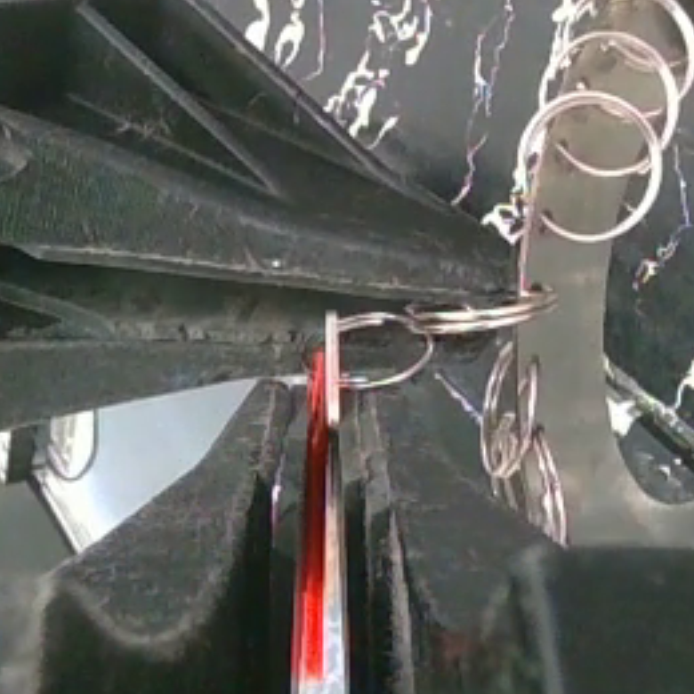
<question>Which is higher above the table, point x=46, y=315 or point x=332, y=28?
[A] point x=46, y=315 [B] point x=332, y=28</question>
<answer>[A]</answer>
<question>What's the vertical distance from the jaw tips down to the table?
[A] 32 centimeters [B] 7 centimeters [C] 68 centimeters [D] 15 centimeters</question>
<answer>[A]</answer>
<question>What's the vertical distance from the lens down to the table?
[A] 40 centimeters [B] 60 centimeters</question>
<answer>[A]</answer>
